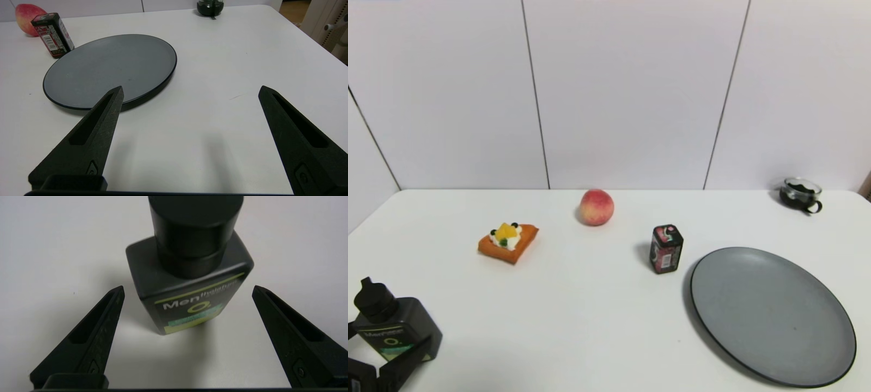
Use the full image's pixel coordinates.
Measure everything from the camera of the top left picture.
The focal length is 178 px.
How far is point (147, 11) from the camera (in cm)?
59.0
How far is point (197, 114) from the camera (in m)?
0.256
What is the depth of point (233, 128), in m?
0.236
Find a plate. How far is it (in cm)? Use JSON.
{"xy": [109, 68], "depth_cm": 33.9}
